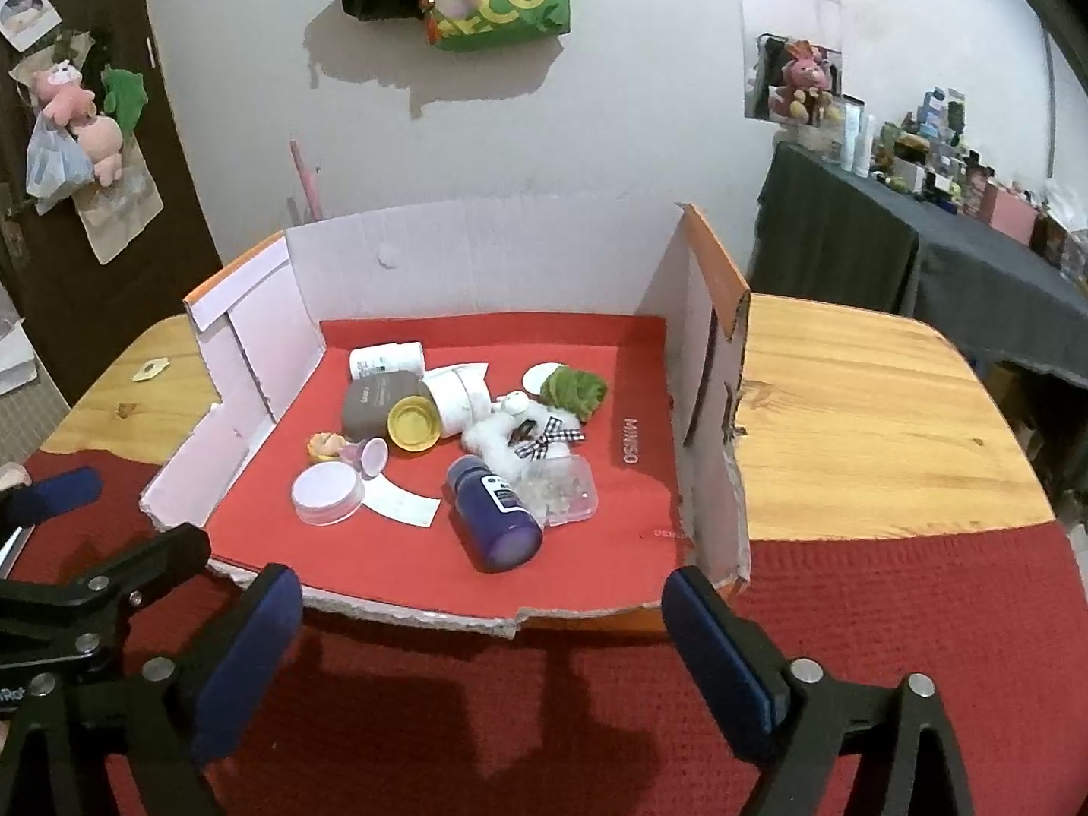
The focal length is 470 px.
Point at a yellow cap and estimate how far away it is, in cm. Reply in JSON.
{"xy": [412, 422], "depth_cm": 26.5}
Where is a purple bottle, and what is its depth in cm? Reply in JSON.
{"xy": [505, 532], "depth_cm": 18.8}
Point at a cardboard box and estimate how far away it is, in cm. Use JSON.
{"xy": [577, 254], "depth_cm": 27.3}
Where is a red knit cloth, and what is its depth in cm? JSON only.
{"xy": [421, 785], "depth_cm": 14.2}
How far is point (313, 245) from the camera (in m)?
0.30
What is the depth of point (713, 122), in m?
0.89
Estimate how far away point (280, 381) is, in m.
0.31
